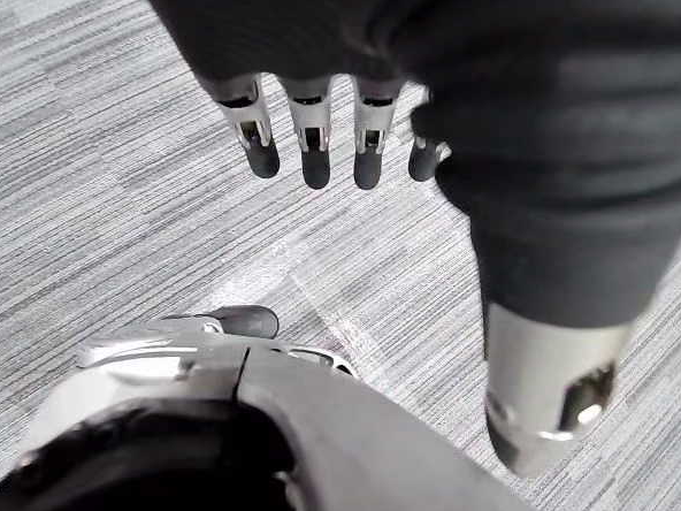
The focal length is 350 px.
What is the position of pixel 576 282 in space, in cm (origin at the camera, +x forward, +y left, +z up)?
(6.2, -4.3, -0.5)

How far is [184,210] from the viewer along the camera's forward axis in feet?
1.795

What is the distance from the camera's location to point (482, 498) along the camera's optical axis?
0.306 feet

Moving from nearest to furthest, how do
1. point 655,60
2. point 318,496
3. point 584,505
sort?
point 655,60 < point 318,496 < point 584,505

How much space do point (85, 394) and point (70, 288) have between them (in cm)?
44.8

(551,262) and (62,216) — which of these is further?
(62,216)

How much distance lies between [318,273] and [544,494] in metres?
0.575

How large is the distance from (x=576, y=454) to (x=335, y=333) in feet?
1.703

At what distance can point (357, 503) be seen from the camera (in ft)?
0.307

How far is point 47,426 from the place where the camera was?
147 mm

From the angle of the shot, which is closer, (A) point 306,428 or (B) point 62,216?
(A) point 306,428

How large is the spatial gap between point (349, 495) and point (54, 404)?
5.79 inches

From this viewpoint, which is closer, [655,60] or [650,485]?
[655,60]

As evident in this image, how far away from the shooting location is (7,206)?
1.665ft

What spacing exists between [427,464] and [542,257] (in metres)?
0.075

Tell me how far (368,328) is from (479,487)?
0.491m

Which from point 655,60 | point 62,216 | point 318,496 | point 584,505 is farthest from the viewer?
point 584,505

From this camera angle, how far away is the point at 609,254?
0.057m

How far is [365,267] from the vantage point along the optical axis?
0.591 metres

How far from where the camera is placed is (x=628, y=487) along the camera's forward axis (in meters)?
0.649

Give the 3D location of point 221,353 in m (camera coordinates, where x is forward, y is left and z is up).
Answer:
(0.167, 0.057, -0.047)

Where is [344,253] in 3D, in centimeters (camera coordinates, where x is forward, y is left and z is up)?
(58.6, -0.7, 0.3)

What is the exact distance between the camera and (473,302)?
0.630 metres
